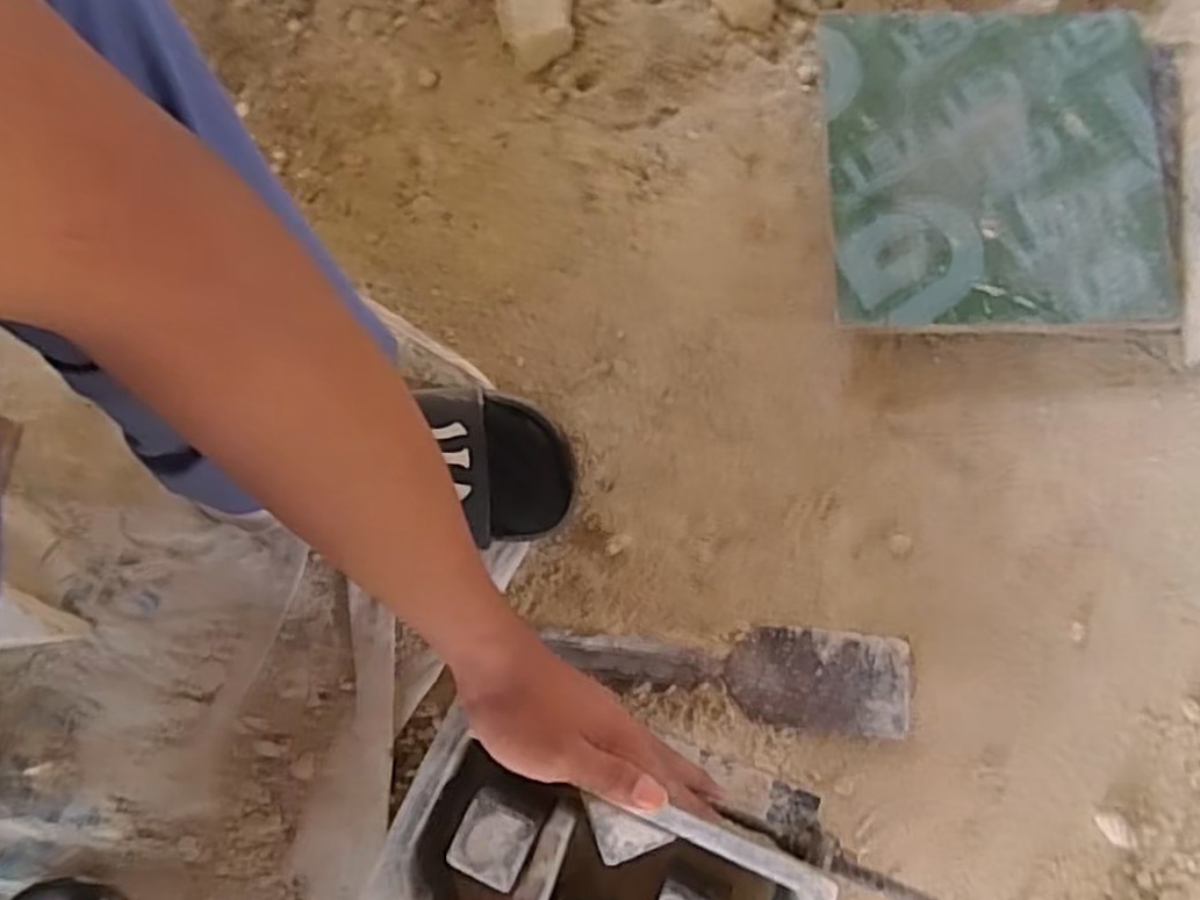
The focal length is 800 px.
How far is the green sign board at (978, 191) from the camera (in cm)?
60.9
